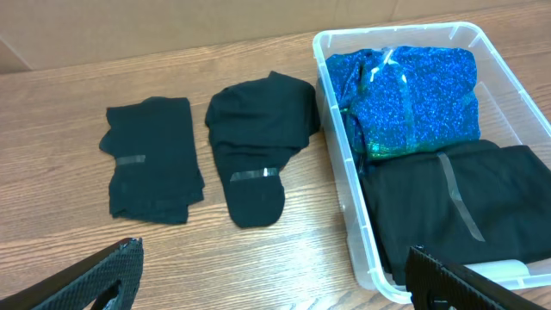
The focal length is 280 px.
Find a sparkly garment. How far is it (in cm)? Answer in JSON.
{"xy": [408, 102], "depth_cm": 38.1}
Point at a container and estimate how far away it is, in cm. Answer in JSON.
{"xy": [513, 123], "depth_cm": 39.3}
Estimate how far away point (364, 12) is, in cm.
64.1
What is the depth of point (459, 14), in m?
0.686
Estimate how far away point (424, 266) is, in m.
0.085
